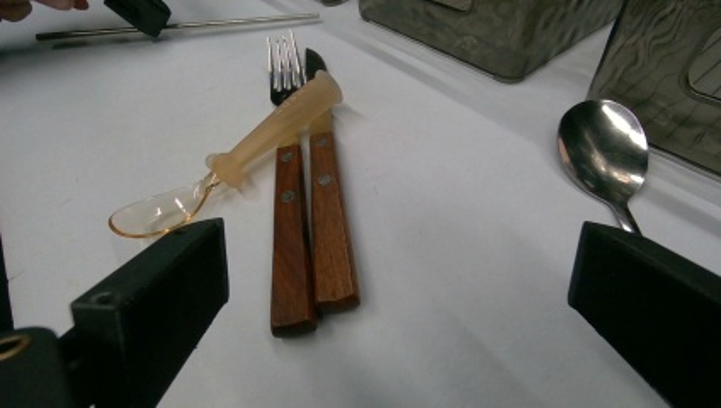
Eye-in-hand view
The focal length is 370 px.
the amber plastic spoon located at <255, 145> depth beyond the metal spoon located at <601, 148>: 2.8 centimetres
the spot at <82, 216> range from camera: 18.7 centimetres
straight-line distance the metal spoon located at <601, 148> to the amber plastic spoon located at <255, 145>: 15.9 centimetres
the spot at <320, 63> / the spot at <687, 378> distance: 23.8 centimetres
